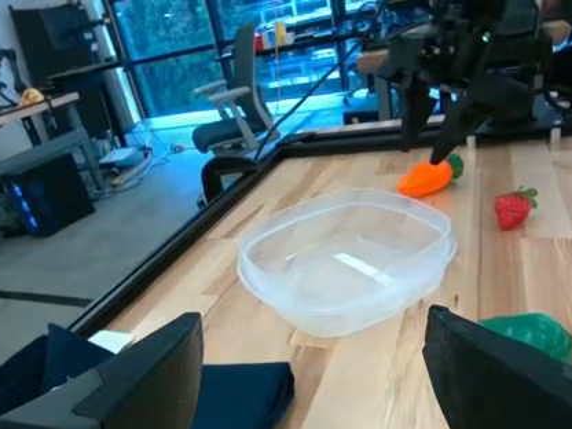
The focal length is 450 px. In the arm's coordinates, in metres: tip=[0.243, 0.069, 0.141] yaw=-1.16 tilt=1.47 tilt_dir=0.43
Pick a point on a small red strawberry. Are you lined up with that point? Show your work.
Small red strawberry: at (513, 205)
Going straight down, the gripper lands: below the image
Error right in the image ≈ 0.204 m
Error up in the image ≈ 0.311 m
Image right, in the arm's axes = (cos(yaw), sin(yaw)) = (cos(-1.16), sin(-1.16)) = (0.399, -0.917)
Image up, in the arm's axes = (-sin(yaw), cos(yaw)) = (0.917, 0.399)
Move = error right × image right + error up × image up = 0.204 × (0.399, -0.917) + 0.311 × (0.917, 0.399) = (0.367, -0.063) m
New position = tip + move = (0.243, 0.069) + (0.367, -0.063) = (0.610, 0.006) m
Distance to move = √(0.367² + (-0.063)²) = 0.372 m
Lined up (within 0.02 m)? 0.372 ≥ 0.02, so no
